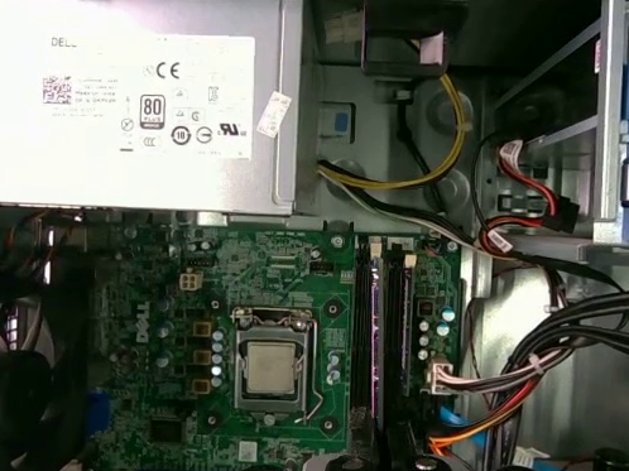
distance from the square processor socket seen at 273,365 to the spot at 32,158 is roughly 189 mm
From the viewpoint of this photo, the grey power supply seen at 123,89 is 180 mm away.
The estimated distance from the green motherboard seen at 173,279 to the grey power supply seen at 123,89 is 168 mm.
